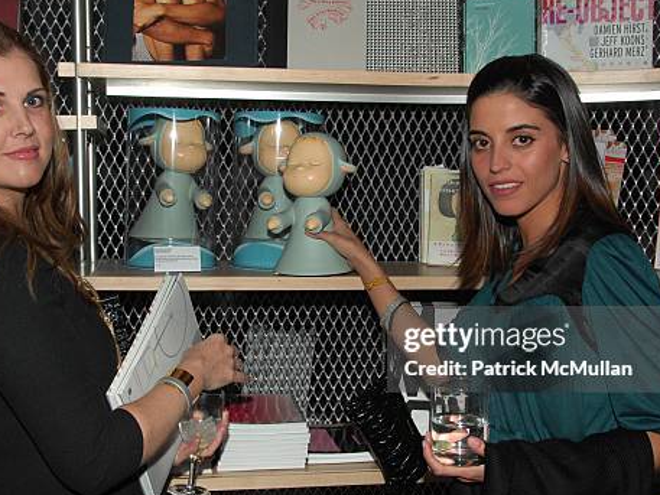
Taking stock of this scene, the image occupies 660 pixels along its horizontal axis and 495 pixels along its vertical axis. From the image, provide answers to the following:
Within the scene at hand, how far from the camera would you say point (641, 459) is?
124 cm

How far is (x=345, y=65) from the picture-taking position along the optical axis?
1.78 metres

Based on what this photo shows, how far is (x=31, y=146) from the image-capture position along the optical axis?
1189 millimetres

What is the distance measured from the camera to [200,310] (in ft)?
6.68

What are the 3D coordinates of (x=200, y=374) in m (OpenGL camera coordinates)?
(-0.21, -0.20, -1.31)

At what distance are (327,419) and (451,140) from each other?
78cm

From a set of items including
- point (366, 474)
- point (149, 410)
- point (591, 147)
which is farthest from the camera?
point (366, 474)

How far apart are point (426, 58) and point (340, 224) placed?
421mm

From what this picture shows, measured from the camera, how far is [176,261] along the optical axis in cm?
170

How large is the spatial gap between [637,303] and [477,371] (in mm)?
393

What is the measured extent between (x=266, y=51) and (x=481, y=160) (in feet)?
2.33

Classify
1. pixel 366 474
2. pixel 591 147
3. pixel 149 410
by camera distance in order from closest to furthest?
pixel 149 410
pixel 591 147
pixel 366 474

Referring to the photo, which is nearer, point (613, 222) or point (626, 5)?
point (613, 222)

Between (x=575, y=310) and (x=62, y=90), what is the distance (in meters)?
1.33

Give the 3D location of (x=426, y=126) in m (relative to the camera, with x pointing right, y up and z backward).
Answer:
(0.24, 0.31, -2.09)

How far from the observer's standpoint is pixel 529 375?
4.71 ft

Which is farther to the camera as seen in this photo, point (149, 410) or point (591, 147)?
point (591, 147)

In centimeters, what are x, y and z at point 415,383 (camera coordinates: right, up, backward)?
(19, -31, -187)

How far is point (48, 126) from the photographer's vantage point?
4.07 feet

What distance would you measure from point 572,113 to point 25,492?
104cm

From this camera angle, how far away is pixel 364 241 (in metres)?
2.06

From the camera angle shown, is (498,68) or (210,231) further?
(210,231)

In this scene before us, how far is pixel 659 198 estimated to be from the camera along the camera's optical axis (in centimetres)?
208
